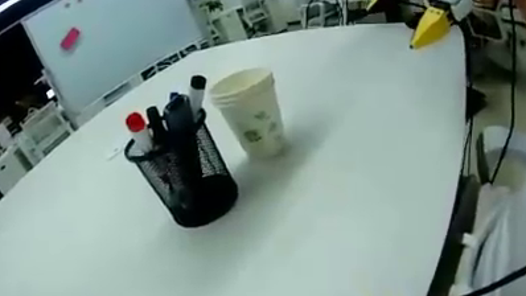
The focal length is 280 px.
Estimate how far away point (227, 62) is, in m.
0.820
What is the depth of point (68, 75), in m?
1.088
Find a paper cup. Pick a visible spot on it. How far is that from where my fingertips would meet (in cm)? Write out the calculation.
Where the fingertips would meet: at (234, 284), depth: about 12.4 cm
Paper cup: at (245, 95), depth: about 27.7 cm
Forward = object depth - fingertip depth = 27.7 - 12.4 = 15.3 cm
Right of the fingertips: about 0.8 cm
Down from the fingertips: about -13.3 cm
Straight-line distance = sqrt(forward^2 + right^2 + down^2) = sqrt(15.3^2 + 0.8^2 + (-13.3)^2) = 20.3 cm
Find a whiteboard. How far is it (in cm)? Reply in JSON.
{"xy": [132, 19], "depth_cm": 121.4}
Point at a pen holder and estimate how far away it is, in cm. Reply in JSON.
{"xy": [185, 171], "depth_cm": 25.1}
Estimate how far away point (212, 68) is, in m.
0.839
